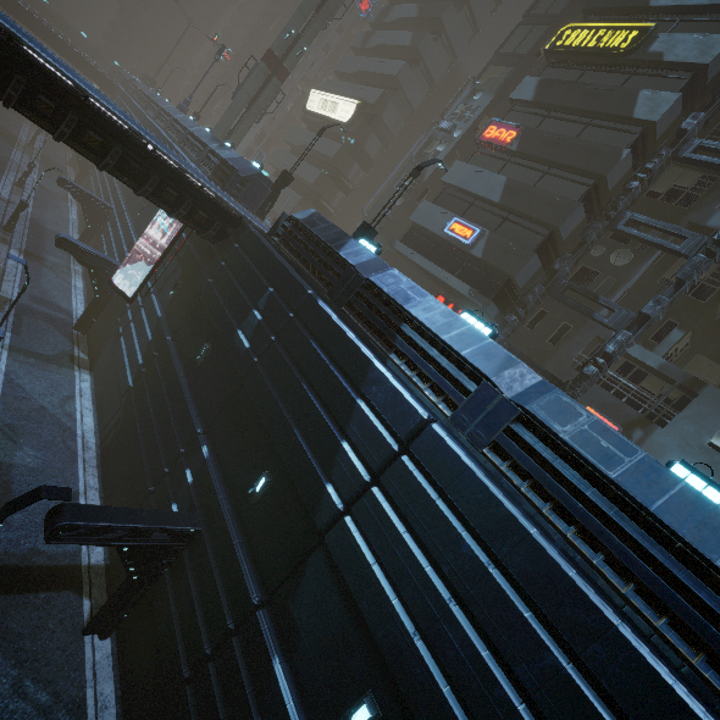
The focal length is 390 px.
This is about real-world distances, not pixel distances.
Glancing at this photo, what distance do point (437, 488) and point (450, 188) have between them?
70.6 ft

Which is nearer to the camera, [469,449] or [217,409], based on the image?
[469,449]

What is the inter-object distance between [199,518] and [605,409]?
1699 cm

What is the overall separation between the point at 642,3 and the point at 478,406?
26.1 meters

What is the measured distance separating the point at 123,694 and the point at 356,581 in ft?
28.9

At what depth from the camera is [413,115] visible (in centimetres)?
3903

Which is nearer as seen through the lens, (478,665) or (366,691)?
(478,665)

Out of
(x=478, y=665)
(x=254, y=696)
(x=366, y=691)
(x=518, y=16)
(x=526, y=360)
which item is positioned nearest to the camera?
(x=478, y=665)

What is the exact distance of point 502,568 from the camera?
21.4ft

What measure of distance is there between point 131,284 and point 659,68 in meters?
29.1

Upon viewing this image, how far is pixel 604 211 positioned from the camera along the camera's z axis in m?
18.5

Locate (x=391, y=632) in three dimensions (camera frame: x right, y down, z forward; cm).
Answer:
(57, 498, 699)

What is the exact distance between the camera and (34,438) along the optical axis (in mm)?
15719

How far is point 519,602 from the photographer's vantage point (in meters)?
6.06

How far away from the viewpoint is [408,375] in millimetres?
10207

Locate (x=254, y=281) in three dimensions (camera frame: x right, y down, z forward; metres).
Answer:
(-3.84, -2.85, 14.39)

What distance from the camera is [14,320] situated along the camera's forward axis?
20.6m

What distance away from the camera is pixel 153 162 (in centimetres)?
1402

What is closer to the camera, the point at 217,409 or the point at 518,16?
the point at 217,409

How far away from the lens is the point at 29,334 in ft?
67.2

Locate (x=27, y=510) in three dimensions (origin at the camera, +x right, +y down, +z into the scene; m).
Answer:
(-11.30, 5.14, 13.27)

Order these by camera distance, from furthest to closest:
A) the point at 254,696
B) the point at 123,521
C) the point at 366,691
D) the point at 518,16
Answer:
1. the point at 518,16
2. the point at 123,521
3. the point at 254,696
4. the point at 366,691

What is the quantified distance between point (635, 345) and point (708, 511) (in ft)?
46.2
